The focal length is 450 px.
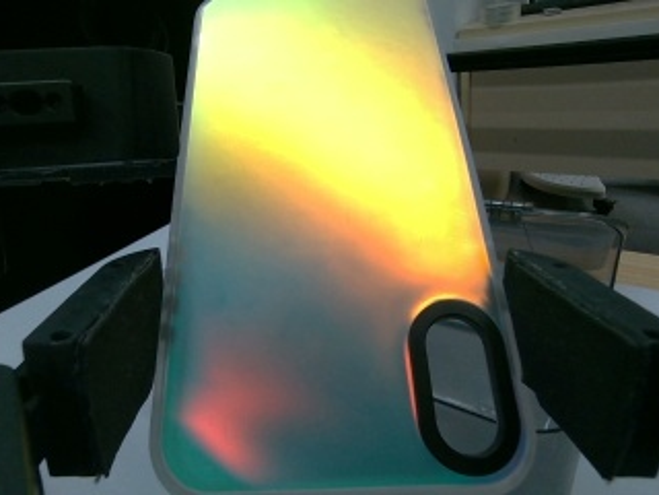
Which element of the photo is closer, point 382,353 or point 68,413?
point 68,413

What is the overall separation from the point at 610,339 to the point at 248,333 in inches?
2.44

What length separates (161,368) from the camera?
0.284 feet

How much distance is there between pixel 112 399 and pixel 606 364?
0.252ft

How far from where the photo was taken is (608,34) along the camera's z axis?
1082 millimetres

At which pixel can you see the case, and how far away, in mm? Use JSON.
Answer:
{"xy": [322, 207], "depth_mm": 104}

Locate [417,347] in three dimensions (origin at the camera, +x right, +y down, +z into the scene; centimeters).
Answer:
(1.7, 2.0, 9.2)

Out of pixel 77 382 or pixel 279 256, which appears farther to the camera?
pixel 279 256

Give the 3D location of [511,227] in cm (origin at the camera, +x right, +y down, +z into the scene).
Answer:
(11.6, -1.3, 29.8)

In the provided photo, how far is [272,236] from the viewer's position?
0.098 m

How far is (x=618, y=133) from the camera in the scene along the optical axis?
1.215m

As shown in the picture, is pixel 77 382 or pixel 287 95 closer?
pixel 77 382

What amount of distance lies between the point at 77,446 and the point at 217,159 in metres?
0.069

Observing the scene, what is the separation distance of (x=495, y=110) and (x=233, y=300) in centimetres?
141.0

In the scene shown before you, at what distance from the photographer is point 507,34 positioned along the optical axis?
1.185 metres

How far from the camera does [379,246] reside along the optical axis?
0.327 ft

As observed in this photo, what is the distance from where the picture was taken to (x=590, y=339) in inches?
2.91

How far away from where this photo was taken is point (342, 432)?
0.280 feet
